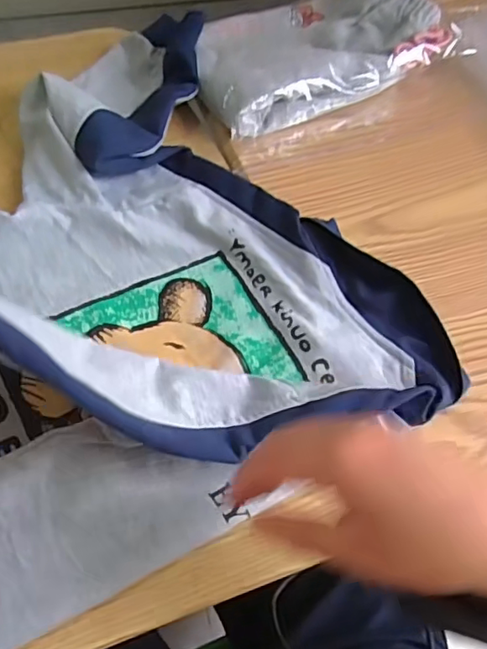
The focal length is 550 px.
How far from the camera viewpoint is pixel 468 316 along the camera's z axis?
472 millimetres

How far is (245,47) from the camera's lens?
1.914 ft

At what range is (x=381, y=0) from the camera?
1.994ft

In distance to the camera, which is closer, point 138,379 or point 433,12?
point 138,379

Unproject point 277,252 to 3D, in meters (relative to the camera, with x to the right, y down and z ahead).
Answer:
(0.027, -0.059, 0.467)

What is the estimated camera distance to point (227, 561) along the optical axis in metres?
0.35

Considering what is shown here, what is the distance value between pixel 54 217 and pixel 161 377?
0.601 ft

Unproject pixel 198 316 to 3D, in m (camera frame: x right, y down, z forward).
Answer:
(-0.036, -0.006, 0.444)

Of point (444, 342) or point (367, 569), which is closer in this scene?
point (367, 569)

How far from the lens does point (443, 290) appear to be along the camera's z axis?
1.571ft

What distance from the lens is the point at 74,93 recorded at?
0.49 metres

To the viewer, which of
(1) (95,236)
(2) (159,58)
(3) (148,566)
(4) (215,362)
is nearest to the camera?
(3) (148,566)

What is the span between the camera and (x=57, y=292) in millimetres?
439

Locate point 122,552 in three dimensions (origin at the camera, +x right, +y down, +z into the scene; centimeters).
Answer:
(-7.6, 14.4, 33.6)

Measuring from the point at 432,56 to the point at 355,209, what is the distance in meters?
0.20

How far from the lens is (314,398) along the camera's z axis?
0.39 metres

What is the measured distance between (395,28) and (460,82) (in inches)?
3.81

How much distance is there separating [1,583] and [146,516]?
0.10 m

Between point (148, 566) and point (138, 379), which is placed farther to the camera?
point (138, 379)

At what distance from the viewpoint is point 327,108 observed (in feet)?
1.85

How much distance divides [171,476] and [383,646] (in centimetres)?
31.8

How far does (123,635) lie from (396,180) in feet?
1.50

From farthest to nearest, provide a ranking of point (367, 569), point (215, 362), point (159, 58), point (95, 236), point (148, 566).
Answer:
point (159, 58) → point (95, 236) → point (215, 362) → point (148, 566) → point (367, 569)
